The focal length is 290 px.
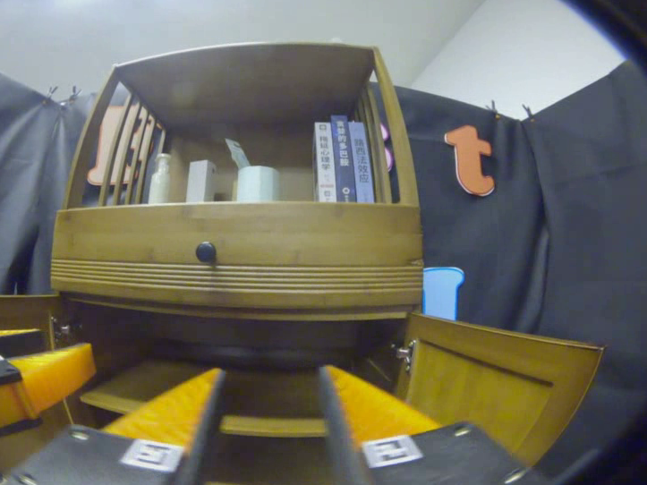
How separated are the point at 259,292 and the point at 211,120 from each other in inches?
24.91

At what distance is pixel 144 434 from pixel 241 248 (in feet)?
0.829

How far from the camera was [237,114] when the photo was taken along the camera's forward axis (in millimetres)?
670

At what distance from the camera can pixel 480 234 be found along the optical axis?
2.353 feet

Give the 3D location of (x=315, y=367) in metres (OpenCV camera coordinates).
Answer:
(-0.007, 0.290, 0.542)

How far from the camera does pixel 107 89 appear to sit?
0.396m

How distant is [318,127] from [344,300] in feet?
1.458

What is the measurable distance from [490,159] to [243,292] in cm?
87.0

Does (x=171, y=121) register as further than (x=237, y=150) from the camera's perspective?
Yes

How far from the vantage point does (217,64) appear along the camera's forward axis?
1.568ft

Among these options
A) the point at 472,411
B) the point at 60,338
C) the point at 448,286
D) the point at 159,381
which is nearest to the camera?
the point at 472,411

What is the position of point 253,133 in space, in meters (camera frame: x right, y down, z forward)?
(-0.177, -0.336, 0.709)

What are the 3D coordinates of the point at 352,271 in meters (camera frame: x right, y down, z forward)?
(0.032, 0.036, 0.315)

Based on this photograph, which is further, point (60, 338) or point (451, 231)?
point (451, 231)

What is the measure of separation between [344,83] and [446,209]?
0.448 metres

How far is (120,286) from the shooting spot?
10.76 inches

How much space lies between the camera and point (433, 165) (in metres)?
0.770

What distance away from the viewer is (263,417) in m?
0.342

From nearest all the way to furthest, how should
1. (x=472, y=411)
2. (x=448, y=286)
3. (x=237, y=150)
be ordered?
(x=472, y=411), (x=237, y=150), (x=448, y=286)

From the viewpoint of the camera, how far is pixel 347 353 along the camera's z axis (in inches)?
21.95

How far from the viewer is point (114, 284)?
0.895ft

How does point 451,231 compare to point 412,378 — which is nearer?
point 412,378

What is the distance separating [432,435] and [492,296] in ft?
2.482
